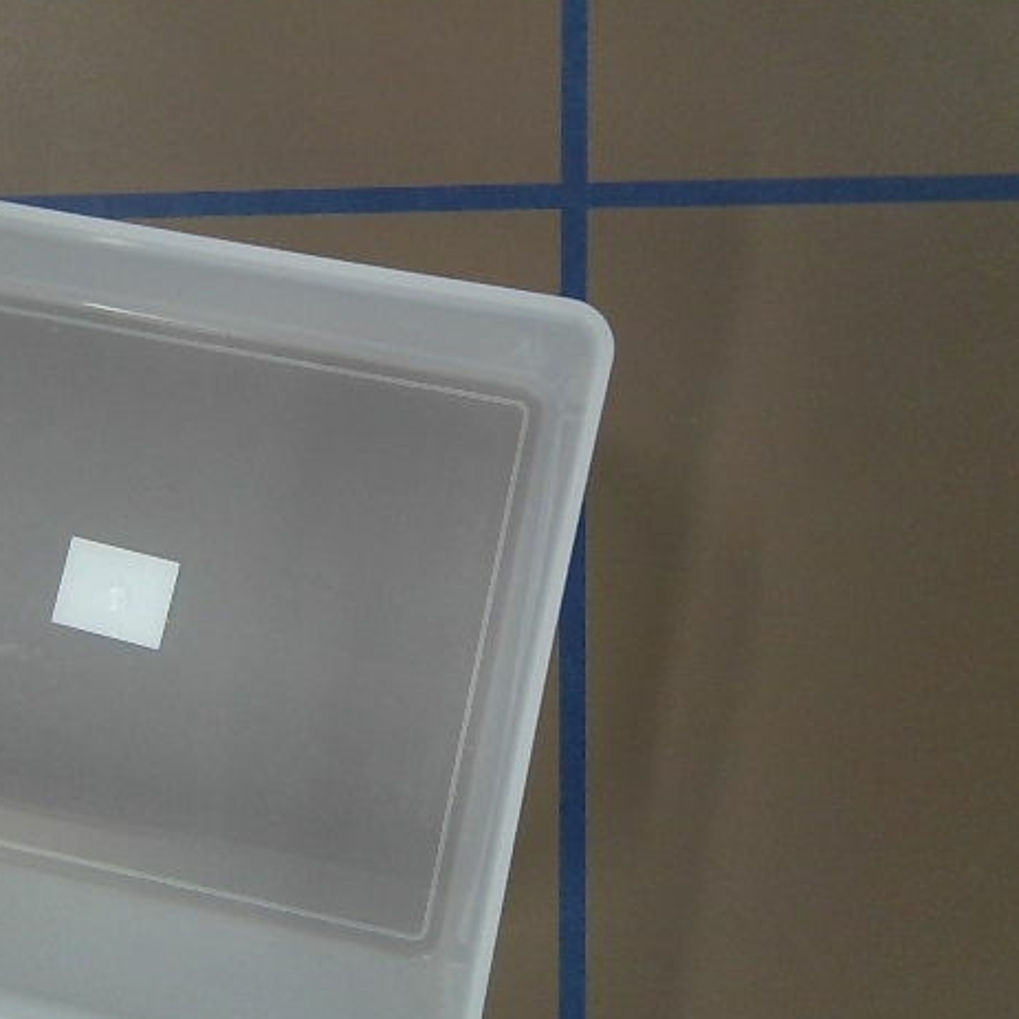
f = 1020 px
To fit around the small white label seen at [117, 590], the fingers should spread 4.4 cm.
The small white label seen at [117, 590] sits 40.8 cm from the camera.
